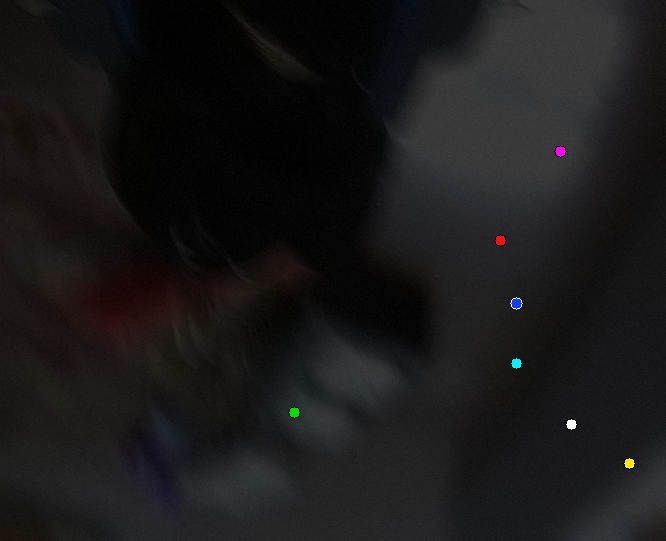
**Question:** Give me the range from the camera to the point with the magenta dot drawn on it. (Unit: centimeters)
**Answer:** Approximately 22.4 centimeters

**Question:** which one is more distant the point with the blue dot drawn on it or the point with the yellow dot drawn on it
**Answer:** The point with the blue dot drawn on it

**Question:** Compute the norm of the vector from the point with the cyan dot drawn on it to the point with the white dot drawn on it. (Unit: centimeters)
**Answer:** Approximately 6.1 centimeters

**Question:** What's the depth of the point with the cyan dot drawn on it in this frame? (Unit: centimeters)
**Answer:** Approximately 31.4 centimeters

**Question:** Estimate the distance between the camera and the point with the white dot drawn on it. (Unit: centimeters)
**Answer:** Approximately 25.7 centimeters

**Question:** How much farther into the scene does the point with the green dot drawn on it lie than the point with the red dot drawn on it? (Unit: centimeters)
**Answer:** Approximately 5.4 centimeters

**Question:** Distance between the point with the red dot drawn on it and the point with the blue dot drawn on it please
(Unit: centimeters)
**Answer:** Approximately 4.0 centimeters

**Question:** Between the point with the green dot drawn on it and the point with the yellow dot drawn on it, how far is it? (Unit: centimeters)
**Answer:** Approximately 17.5 centimeters

